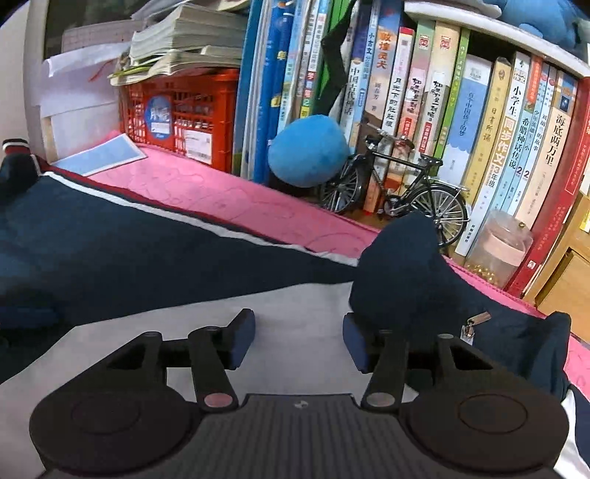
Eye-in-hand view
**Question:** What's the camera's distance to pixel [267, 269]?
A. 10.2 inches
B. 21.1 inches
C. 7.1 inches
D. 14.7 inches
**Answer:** C. 7.1 inches

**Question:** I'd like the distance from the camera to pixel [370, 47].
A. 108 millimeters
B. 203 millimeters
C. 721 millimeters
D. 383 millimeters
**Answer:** B. 203 millimeters

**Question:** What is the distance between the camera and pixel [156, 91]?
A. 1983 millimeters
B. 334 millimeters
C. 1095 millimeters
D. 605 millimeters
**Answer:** B. 334 millimeters

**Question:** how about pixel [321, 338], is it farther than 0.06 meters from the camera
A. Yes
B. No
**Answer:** A. Yes

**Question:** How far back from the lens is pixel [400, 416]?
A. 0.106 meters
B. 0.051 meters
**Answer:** B. 0.051 meters

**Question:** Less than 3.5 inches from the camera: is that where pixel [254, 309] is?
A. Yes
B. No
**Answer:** B. No

